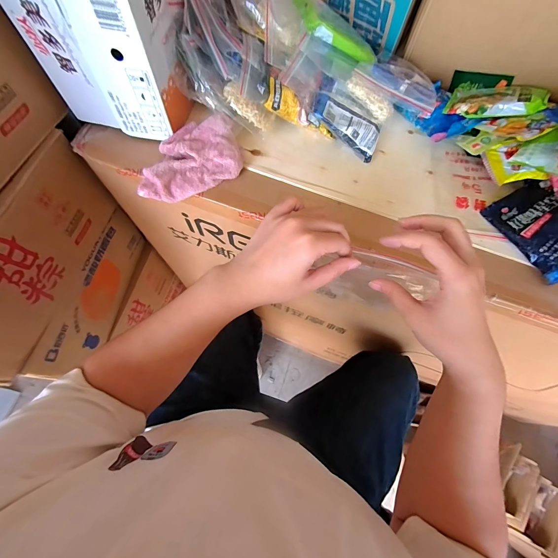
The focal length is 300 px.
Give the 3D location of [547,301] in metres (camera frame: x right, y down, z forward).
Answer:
(0.389, 0.033, 0.429)

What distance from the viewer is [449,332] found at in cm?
24.4

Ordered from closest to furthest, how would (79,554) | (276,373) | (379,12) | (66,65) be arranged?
(79,554), (66,65), (379,12), (276,373)

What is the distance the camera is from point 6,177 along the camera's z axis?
44.9 cm

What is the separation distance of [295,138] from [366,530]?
535mm

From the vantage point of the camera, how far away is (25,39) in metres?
0.387

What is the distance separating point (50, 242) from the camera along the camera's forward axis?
20.63 inches

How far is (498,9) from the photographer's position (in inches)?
18.23

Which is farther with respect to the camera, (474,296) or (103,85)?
(103,85)

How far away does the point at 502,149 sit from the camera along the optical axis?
1.574ft

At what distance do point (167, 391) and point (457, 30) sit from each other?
28.25 inches

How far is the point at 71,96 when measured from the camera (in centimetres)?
46.1

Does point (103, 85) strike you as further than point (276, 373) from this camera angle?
No

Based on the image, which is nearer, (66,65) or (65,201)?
(66,65)

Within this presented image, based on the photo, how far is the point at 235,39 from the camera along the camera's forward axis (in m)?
0.442

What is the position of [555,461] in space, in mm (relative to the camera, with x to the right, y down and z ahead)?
(993, 654, 1062)

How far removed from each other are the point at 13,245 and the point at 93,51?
12.19 inches

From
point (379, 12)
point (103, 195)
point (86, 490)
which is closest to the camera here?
point (86, 490)

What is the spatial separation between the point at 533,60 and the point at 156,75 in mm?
596

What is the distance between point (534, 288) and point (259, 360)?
87.4 cm

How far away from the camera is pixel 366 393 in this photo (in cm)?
60.7

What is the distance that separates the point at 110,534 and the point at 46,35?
53.6 cm

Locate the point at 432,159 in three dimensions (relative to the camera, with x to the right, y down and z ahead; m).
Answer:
(0.268, -0.208, 0.517)
